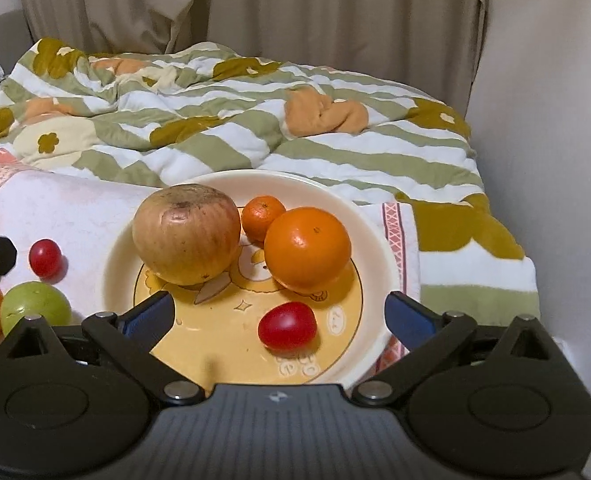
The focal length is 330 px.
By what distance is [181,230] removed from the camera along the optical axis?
18.3 centimetres

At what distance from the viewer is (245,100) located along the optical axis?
2.668ft

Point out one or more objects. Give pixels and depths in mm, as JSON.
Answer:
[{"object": "big yellowish apple", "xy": [186, 232], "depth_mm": 184}, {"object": "green fruit", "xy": [35, 307], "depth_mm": 153}, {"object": "red cherry tomato", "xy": [287, 325], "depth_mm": 187}, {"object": "cream plate", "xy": [372, 232], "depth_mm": 236}, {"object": "rumpled green-striped floral blanket", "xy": [255, 112], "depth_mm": 700}]

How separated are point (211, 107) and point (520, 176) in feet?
2.713

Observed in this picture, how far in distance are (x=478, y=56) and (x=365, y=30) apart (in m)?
0.443

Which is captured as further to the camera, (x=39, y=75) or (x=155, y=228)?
(x=39, y=75)

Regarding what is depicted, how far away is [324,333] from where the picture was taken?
0.686 ft

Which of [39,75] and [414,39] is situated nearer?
[39,75]

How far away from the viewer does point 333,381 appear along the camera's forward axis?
162 millimetres

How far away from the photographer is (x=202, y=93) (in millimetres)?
858

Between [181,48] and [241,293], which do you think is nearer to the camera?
[241,293]

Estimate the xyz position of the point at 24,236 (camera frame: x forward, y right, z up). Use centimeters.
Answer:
(24.2, -26.2, -0.2)

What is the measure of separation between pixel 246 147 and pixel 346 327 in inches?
20.22

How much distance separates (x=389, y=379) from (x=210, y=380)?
0.480 feet

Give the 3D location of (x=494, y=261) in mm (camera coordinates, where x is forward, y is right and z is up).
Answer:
(373, 258, -32)

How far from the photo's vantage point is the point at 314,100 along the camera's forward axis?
2.568 ft

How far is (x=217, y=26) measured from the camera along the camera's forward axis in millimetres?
1118

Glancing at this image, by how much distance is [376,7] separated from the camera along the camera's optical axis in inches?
38.66
